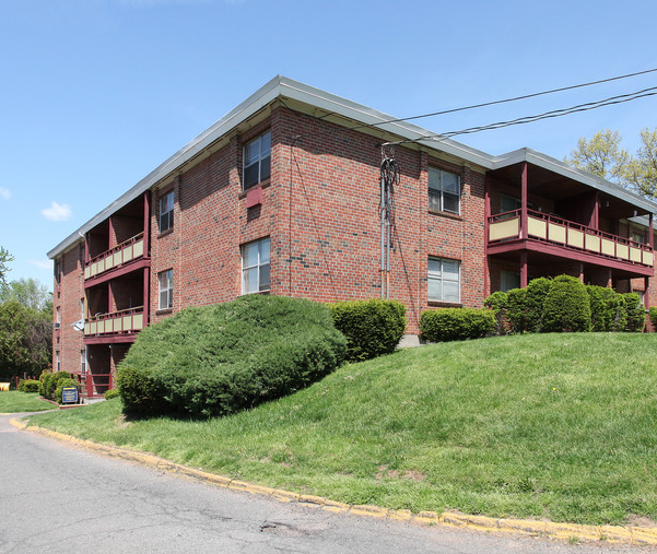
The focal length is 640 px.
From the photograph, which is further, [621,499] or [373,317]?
[373,317]

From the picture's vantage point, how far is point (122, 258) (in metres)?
27.3

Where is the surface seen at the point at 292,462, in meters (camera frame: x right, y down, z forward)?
(-0.47, 2.47, 8.78)

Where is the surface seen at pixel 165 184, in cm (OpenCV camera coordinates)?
(-587, -338, 2328)

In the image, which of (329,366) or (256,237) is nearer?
(329,366)

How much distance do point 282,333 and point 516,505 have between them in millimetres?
7534

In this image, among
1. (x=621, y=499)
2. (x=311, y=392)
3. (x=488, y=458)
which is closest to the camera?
(x=621, y=499)

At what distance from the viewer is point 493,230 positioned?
20535mm

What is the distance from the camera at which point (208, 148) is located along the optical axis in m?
19.7

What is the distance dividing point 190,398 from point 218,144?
9606 mm

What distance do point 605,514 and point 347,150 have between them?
41.9 ft

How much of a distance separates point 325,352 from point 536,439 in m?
5.88

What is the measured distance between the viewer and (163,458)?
10128mm

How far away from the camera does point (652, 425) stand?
7.30 meters

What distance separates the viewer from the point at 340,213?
1676 cm

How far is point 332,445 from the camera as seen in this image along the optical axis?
9065 millimetres

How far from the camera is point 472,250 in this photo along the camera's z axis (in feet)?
66.7

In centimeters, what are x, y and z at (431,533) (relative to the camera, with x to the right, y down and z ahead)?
(94, 233, 595)

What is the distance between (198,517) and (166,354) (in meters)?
6.63

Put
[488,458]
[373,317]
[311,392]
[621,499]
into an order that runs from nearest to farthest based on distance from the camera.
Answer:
[621,499], [488,458], [311,392], [373,317]

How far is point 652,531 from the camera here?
5.32m

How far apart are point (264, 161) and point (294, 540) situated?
493 inches
